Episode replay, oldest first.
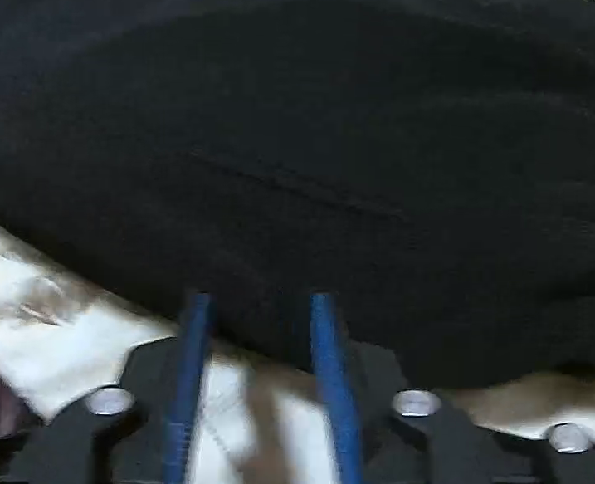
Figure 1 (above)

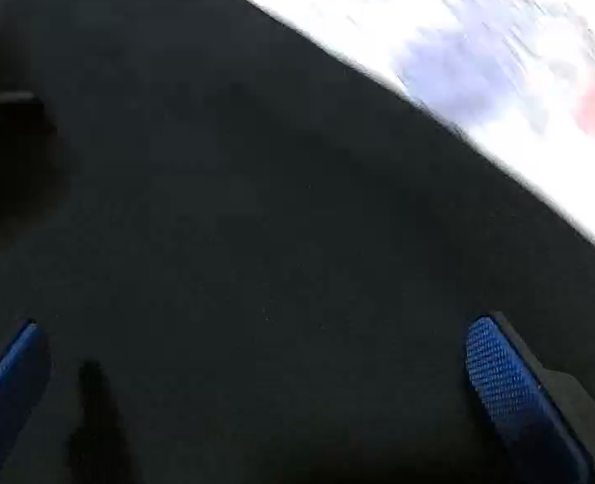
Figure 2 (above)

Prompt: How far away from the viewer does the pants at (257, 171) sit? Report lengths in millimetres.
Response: Around 173 mm.

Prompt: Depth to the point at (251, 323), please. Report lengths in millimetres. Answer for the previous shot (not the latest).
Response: It's about 147 mm away.

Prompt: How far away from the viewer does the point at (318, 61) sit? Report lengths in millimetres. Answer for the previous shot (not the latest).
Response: The depth is 189 mm.

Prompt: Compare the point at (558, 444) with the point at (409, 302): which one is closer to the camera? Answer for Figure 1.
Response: Should be the point at (558, 444).

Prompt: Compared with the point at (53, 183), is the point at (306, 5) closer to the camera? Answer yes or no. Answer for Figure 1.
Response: No

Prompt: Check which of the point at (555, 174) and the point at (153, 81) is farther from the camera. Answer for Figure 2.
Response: The farther one is the point at (555, 174).

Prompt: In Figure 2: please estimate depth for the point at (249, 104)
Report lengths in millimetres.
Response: 187 mm, roughly.

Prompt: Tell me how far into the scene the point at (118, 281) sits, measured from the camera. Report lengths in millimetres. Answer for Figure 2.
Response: Its depth is about 148 mm.

